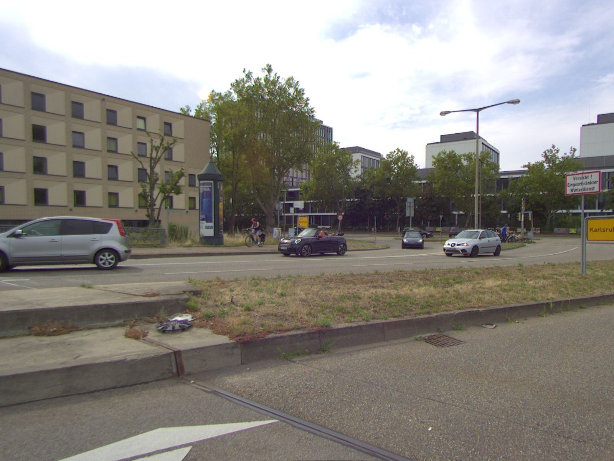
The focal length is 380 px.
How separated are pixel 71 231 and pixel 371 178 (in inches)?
2326

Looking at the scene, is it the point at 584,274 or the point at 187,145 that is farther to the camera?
the point at 187,145

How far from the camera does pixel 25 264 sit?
1091 centimetres

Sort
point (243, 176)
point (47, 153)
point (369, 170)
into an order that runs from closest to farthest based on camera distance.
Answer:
point (47, 153) < point (243, 176) < point (369, 170)

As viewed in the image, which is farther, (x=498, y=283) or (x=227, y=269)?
(x=227, y=269)

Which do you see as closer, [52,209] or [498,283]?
[498,283]

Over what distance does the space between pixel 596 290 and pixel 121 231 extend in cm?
1266

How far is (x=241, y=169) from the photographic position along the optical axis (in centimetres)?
5429

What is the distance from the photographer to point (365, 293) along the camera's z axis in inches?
253

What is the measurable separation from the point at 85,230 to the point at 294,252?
8.95 meters

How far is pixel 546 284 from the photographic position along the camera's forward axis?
805 centimetres

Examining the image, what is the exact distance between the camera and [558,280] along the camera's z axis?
8.76 m

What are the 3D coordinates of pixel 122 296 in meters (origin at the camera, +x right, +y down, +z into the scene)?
(-2.44, 0.84, 5.21)

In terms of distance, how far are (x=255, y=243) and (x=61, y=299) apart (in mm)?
19515

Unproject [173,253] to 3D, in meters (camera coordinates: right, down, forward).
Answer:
(-6.02, 0.99, 17.58)

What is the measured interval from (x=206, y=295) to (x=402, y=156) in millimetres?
64044

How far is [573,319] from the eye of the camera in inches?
237

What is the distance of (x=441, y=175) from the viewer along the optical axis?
5908 centimetres

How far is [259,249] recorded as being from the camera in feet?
67.1

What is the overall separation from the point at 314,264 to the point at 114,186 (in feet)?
119

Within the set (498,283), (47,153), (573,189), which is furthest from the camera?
(47,153)

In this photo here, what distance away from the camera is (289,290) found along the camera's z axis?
640 cm

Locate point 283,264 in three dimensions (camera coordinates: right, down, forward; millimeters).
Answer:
(-708, 1012, 11662)
